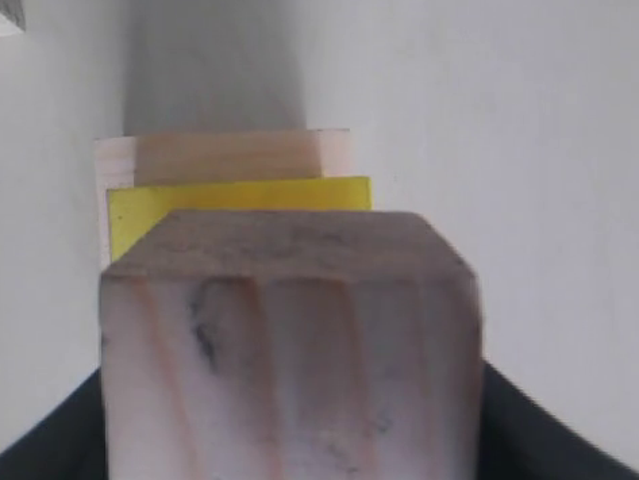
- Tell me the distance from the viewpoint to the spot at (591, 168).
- 33.1 cm
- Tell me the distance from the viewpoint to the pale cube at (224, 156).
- 21.6 cm
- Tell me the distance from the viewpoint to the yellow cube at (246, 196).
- 15.7 cm
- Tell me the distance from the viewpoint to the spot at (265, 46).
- 29.9 cm
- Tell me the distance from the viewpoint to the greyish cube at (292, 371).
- 7.6 cm
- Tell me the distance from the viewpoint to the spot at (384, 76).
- 31.0 cm
